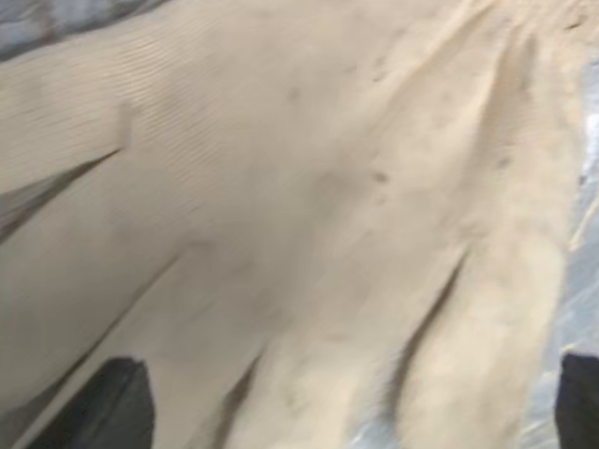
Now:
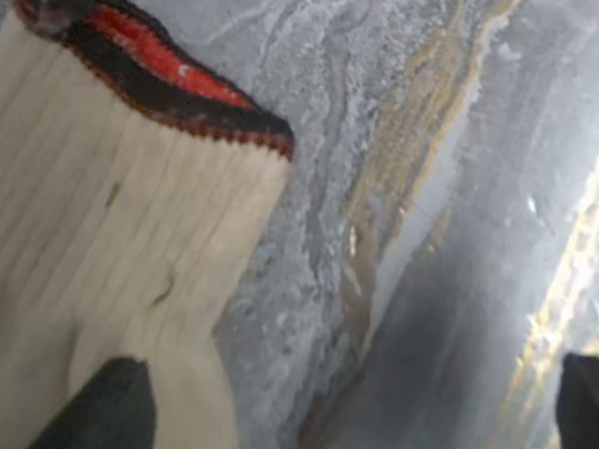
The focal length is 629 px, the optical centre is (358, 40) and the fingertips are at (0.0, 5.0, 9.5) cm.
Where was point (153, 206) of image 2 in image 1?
out of view
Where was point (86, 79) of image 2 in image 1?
out of view
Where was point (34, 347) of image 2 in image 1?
[491, 28]
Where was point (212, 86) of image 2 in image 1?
out of view
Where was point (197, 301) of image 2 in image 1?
[593, 37]
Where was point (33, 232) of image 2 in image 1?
out of view
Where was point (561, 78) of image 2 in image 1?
out of view
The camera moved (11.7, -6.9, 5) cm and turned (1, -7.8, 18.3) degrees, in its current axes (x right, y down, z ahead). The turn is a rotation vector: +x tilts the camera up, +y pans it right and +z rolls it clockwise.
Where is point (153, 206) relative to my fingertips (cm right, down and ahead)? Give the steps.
In image 1: out of view, so can't triangulate
Estimated depth ≈ 12.1 cm
Right of the camera ≈ -4.0 cm
Down from the camera ≈ 3.0 cm
From the fingertips = (right, down, depth) - fingertips = (-4.0, 3.0, 12.1) - (0.0, 5.0, 9.5) = (-4.0, -2.0, 2.6) cm
Between the fingers? no
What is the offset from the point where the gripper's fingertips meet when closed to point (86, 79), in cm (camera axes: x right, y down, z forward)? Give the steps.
In image 1: out of view, so can't triangulate
Estimated depth ≈ 12.7 cm
Right of the camera = (x - centre x) × depth / focal length = (86 - 358) × 12.7 / 629 = -5.5 cm
Down from the camera = (y - centre y) × depth / focal length = (79 - 40) × 12.7 / 629 = 0.8 cm
From the fingertips = (right, down, depth) - fingertips = (-5.5, 0.8, 12.7) - (0.0, 5.0, 9.5) = (-5.5, -4.2, 3.2) cm
Between the fingers? no
